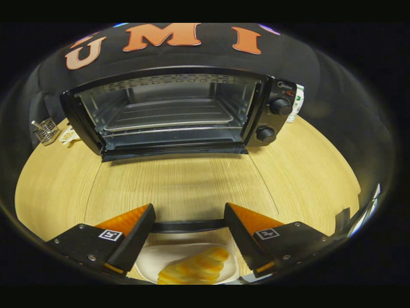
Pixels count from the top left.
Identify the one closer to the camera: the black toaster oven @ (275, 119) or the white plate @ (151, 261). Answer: the white plate
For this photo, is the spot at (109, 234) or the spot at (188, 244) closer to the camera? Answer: the spot at (109, 234)
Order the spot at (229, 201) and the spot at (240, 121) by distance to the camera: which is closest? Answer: the spot at (229, 201)
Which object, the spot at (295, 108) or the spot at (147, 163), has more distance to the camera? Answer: the spot at (295, 108)
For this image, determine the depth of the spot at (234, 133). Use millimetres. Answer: 263 millimetres
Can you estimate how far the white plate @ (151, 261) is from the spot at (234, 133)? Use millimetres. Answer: 276 millimetres
